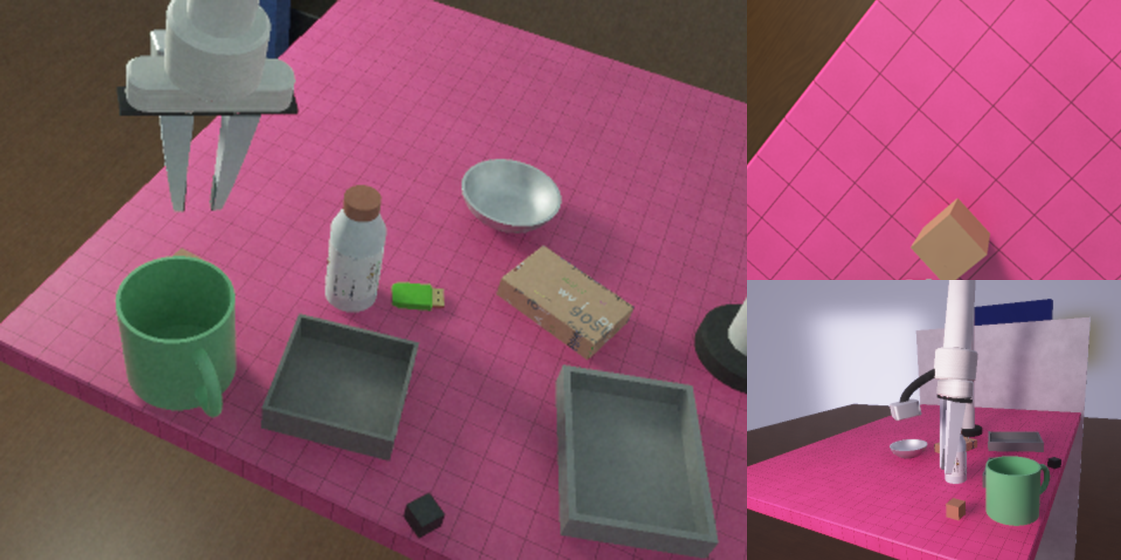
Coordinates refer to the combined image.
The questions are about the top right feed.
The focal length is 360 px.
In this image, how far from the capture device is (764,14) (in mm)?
1115

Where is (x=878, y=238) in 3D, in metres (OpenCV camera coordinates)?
(-0.028, 0.050, 0.185)

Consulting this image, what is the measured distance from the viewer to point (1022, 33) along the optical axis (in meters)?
0.157

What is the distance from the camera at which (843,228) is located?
0.188m

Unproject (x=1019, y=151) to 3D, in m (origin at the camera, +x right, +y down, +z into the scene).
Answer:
(0.040, 0.006, 0.164)

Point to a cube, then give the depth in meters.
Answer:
(952, 243), 0.152 meters

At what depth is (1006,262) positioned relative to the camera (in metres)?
0.172

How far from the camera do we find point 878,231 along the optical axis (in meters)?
0.184

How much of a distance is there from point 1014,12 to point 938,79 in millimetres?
45

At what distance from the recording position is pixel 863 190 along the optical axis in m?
0.183

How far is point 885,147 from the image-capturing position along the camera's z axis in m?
0.178

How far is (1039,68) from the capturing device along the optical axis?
6.19 inches
